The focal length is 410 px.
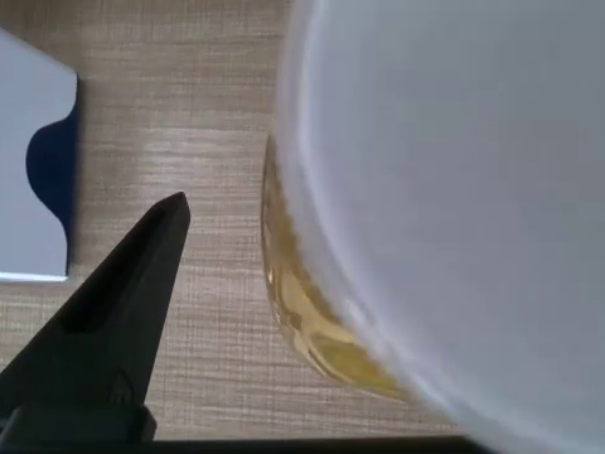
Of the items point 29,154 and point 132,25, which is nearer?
point 29,154

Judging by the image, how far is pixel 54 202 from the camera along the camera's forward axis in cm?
19.4

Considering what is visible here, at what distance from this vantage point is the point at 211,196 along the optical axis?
0.693 feet

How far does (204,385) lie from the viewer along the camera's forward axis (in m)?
0.203

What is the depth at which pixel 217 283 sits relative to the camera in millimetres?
207

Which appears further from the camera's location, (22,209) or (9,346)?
(9,346)

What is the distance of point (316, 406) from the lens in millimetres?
195

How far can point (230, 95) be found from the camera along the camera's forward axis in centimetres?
21.5

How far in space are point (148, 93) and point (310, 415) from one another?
0.184 meters

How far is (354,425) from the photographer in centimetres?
19.2

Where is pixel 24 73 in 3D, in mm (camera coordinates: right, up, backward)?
(-116, 64, -174)

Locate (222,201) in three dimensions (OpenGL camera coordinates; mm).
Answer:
(-40, 13, -210)

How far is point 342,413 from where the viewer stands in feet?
0.635

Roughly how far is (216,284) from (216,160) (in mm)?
63

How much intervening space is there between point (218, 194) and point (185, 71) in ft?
0.229

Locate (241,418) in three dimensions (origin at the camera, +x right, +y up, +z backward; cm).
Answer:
(-2.9, -9.2, -19.9)

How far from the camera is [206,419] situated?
201 mm

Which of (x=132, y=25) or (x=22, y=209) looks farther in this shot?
(x=132, y=25)

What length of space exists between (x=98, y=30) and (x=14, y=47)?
0.228 ft

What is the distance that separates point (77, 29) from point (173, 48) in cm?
5.7

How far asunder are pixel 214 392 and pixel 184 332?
0.108 feet
